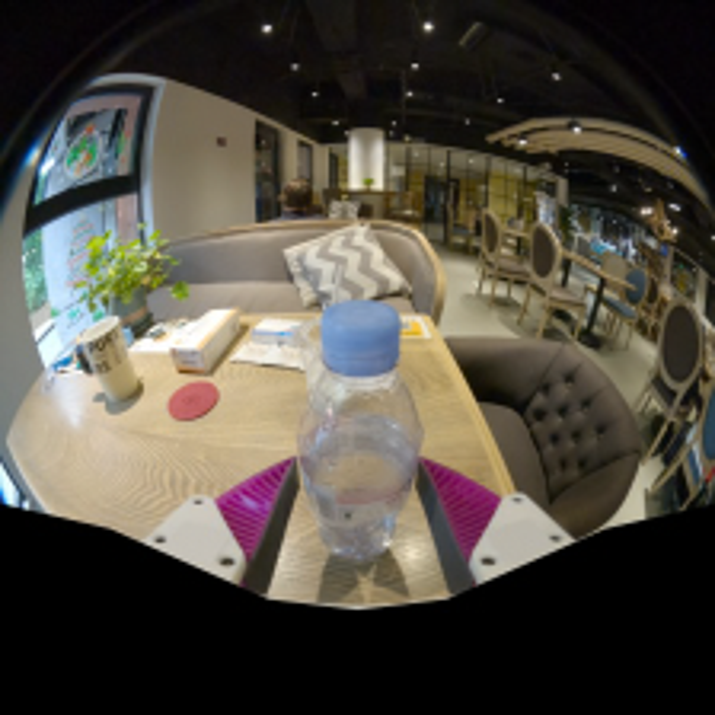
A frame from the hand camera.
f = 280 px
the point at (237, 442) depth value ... 31 cm
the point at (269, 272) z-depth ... 145 cm
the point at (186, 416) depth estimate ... 34 cm
